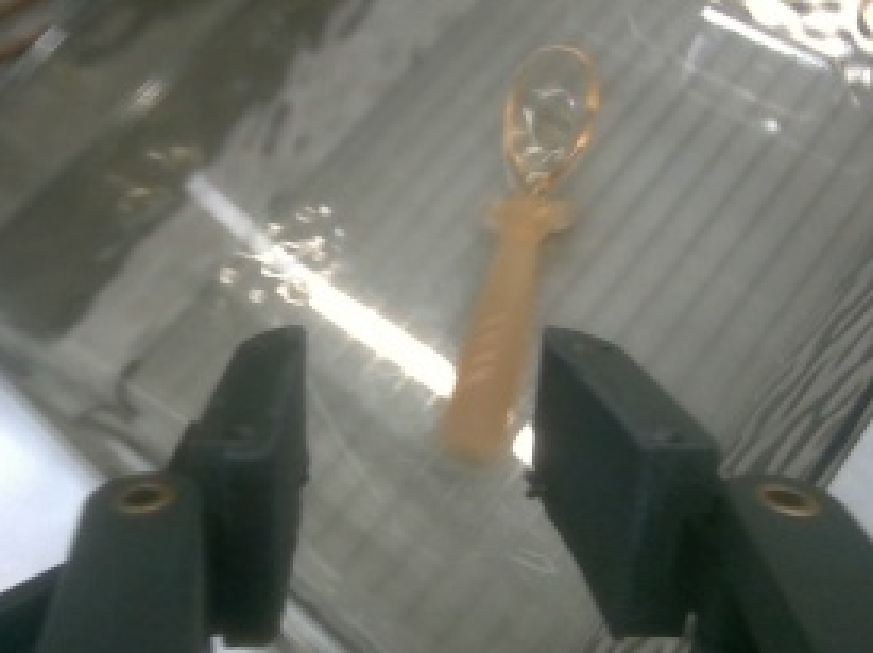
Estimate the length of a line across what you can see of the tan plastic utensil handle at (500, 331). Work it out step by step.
Real span ≈ 7.8 cm
Endpoints: (466, 458), (536, 200)
Span in pixels = sqrt((536 - 466)^2 + (458 - 200)^2) = 267 px
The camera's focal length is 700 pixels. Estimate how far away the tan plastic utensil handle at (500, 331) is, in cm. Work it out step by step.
Distance = focal length * real span / span in pixels = 700 * 7.8 / 267 = 20.4 cm
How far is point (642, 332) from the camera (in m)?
0.198
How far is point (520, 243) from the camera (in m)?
0.200
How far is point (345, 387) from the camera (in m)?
0.204
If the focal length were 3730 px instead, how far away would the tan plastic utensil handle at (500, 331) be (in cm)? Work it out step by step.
Distance = focal length * real span / span in pixels = 3730 * 7.8 / 267 = 109.0 cm
